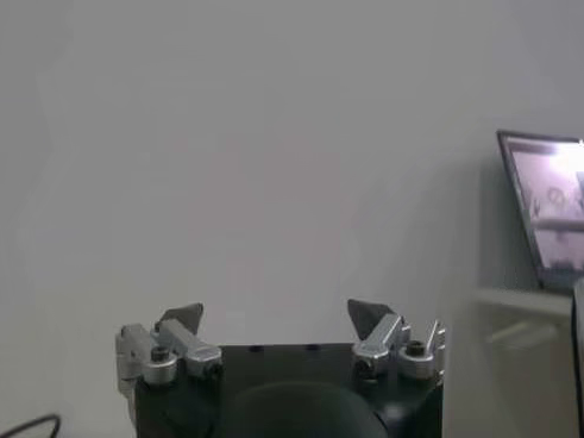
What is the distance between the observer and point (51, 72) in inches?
20.33

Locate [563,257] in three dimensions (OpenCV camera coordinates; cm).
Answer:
(42.2, 6.1, 63.3)

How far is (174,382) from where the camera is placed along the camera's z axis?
141mm

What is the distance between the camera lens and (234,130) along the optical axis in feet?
1.95

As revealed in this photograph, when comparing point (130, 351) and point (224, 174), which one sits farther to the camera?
point (224, 174)

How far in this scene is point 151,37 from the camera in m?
0.56

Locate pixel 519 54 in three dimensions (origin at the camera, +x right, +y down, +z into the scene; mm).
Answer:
(434, -315, 780)

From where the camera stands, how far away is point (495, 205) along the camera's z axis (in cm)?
74.1

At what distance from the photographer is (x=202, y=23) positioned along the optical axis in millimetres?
590

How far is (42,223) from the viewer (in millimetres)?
503

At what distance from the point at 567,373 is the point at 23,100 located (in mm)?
849

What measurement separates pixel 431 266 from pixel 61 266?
1.899 feet

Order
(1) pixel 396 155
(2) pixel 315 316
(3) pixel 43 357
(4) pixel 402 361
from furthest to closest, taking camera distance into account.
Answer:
1. (1) pixel 396 155
2. (2) pixel 315 316
3. (3) pixel 43 357
4. (4) pixel 402 361

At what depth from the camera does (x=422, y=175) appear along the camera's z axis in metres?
0.70

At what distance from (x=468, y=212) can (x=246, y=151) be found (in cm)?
41.3

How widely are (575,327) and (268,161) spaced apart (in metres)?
0.45

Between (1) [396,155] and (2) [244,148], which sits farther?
(1) [396,155]

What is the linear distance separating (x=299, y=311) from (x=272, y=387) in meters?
0.48

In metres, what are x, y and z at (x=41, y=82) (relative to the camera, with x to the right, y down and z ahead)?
(-0.342, -0.185, 0.512)

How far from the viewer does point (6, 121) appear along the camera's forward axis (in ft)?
1.63

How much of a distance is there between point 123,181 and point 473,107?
2.046ft

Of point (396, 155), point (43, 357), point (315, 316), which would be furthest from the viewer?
point (396, 155)

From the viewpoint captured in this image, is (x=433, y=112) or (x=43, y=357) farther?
(x=433, y=112)
